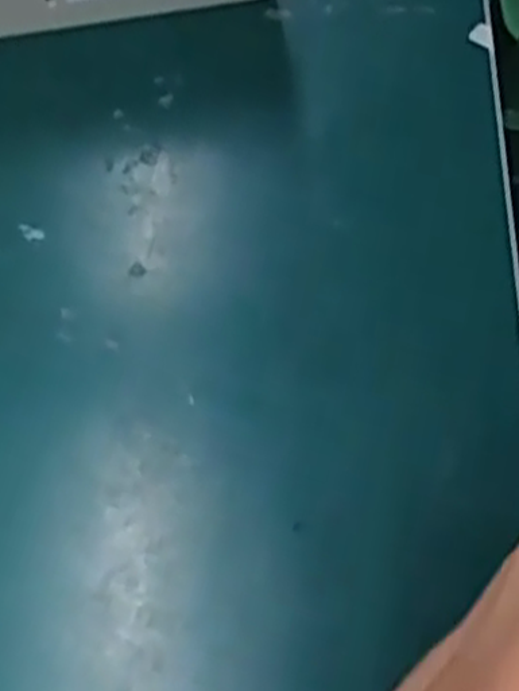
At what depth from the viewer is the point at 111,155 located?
410 mm

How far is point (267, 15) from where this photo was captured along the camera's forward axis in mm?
436

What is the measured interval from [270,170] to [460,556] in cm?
16.1

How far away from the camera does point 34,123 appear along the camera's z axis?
1.346ft

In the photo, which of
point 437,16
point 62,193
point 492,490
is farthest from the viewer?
point 437,16

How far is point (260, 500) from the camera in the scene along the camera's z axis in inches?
14.30

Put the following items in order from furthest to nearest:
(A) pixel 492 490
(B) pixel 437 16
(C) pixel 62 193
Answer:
1. (B) pixel 437 16
2. (C) pixel 62 193
3. (A) pixel 492 490

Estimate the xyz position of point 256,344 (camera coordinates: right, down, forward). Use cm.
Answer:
(-0.1, -0.1, 37.9)

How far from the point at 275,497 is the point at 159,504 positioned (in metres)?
0.040

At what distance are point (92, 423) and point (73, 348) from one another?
3.0cm

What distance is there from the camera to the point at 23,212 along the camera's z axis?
1.300 feet

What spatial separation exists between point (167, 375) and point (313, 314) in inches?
2.31

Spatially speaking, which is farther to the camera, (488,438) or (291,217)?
(291,217)

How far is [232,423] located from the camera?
14.59 inches

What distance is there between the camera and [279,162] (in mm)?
407

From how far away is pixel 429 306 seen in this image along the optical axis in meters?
0.384

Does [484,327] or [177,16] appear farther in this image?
[177,16]

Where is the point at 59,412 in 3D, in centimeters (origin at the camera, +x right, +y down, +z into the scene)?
(-7.2, 2.4, 37.0)

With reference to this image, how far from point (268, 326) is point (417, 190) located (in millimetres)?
82

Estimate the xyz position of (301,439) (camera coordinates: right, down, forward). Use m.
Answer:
(0.015, 0.033, 0.371)

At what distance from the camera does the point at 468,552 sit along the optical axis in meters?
0.350

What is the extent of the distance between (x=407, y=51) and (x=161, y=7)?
4.13 inches

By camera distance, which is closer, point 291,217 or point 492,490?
point 492,490
